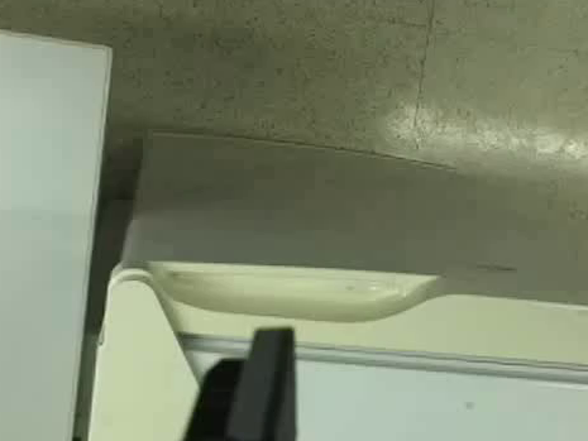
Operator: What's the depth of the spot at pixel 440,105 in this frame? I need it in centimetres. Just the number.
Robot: 143.9
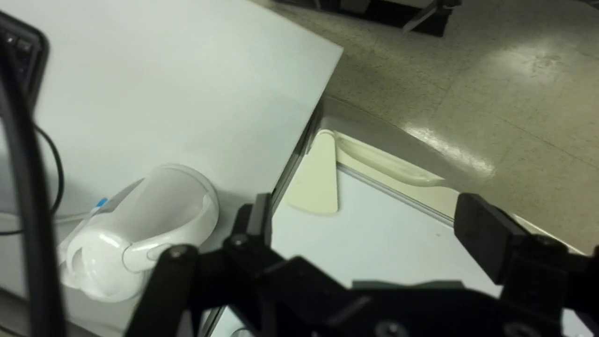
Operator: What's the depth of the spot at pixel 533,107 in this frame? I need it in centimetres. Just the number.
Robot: 129.5
